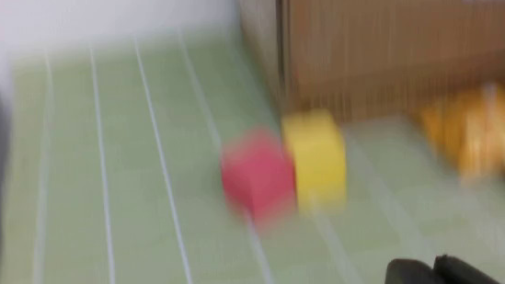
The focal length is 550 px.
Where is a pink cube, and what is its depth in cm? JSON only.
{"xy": [257, 165], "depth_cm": 38.3}
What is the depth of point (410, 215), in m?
0.386
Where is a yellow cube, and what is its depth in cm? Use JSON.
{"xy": [312, 135], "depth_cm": 40.4}
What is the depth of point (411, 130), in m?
0.462
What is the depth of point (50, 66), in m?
0.625
